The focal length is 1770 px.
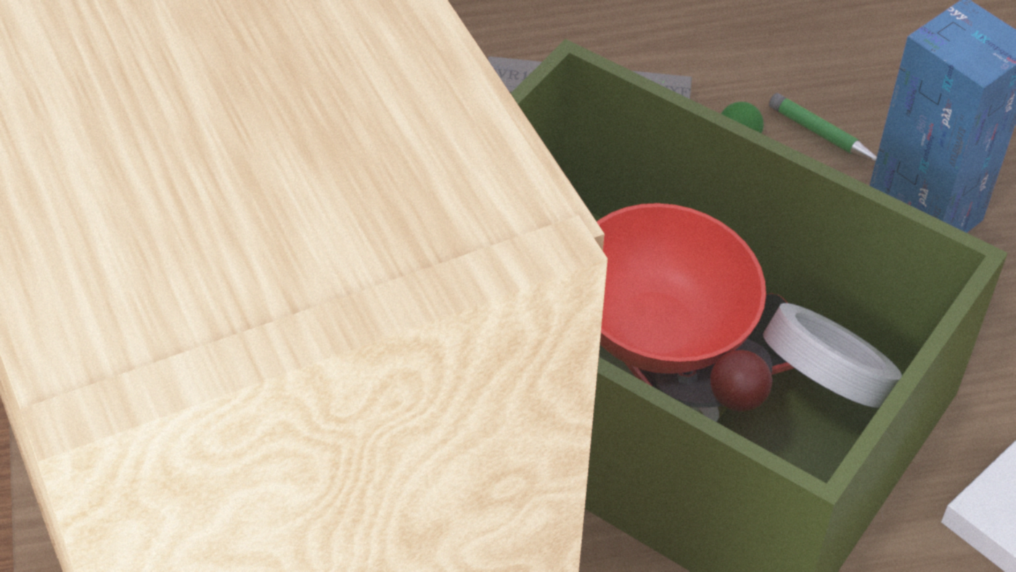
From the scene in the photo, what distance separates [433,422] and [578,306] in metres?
0.05

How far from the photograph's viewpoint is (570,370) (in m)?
0.50

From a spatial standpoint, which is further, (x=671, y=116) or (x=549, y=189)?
(x=671, y=116)

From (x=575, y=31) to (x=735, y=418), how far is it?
456mm

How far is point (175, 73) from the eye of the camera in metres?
0.52

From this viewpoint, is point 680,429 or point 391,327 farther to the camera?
point 680,429

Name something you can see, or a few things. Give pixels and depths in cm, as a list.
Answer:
- box (950,116): 136.6 cm
- marker (819,126): 155.8 cm

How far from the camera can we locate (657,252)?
132.9cm

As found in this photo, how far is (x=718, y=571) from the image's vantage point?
125.9 cm

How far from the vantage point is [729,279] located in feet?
4.30

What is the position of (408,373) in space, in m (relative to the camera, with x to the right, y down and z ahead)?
(-0.027, 0.023, 0.469)

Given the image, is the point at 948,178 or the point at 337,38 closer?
the point at 337,38

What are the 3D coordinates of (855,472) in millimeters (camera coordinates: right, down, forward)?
(224, 120, 1137)

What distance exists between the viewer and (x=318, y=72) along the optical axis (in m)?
0.52

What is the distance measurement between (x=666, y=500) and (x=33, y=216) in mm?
815

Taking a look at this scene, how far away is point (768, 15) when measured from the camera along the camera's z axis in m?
1.67

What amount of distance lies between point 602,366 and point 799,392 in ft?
0.85

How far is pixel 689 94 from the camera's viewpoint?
1.54 m
